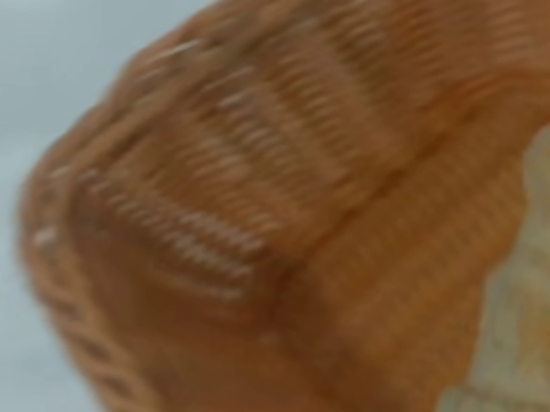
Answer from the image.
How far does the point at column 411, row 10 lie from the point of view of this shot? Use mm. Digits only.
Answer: 347
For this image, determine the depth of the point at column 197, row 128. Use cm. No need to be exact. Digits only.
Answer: 35
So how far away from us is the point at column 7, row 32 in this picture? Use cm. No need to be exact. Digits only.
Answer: 45
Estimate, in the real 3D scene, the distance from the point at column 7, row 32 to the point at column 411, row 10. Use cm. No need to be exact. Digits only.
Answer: 20
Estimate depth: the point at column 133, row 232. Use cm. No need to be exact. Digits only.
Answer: 35
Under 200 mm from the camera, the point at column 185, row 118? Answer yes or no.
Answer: no
